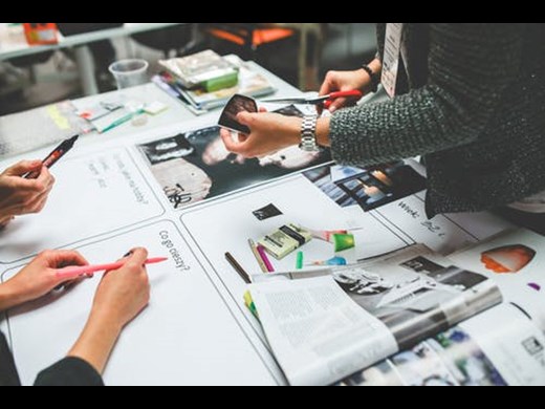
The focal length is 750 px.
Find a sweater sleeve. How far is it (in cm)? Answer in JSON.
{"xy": [439, 101], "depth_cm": 113.6}
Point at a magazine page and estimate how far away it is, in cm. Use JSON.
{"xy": [383, 298], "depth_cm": 115.3}
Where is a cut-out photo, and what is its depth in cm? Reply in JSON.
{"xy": [367, 184], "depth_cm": 144.1}
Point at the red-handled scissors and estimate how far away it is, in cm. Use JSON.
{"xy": [319, 99], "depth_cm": 150.7}
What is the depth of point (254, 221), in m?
1.358
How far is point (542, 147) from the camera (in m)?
1.226
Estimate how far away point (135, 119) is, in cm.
172.9
